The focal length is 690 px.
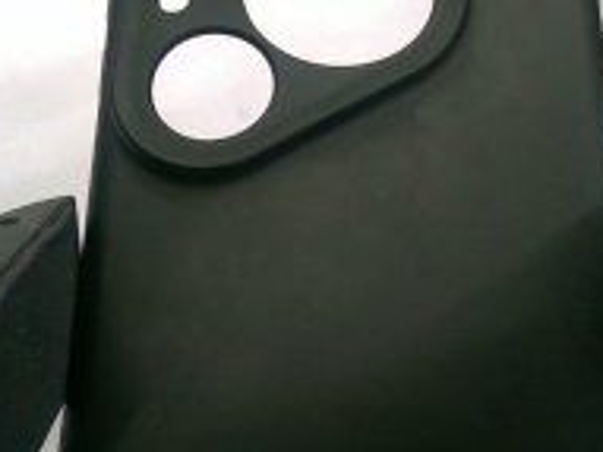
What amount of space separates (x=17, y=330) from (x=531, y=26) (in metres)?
0.077

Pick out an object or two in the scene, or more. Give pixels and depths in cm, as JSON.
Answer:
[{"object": "case", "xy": [345, 323], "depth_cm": 8.3}]

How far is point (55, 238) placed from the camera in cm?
8.0

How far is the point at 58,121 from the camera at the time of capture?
0.204 meters

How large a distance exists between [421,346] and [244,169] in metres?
0.031

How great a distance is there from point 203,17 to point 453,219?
0.043 meters

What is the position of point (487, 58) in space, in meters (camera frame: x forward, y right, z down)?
(0.094, 0.025, -0.023)

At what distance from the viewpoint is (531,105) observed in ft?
0.302

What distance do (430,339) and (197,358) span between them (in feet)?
0.092

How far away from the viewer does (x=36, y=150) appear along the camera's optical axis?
197 millimetres

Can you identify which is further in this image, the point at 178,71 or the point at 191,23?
the point at 178,71

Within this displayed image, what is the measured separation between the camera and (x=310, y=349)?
8.2 cm

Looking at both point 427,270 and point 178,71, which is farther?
point 178,71

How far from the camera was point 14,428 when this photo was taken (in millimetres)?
69

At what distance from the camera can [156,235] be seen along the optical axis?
0.279 ft

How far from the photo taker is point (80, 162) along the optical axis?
19.9 centimetres

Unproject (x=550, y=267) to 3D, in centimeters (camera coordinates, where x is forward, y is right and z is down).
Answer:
(8.6, 3.1, 0.5)
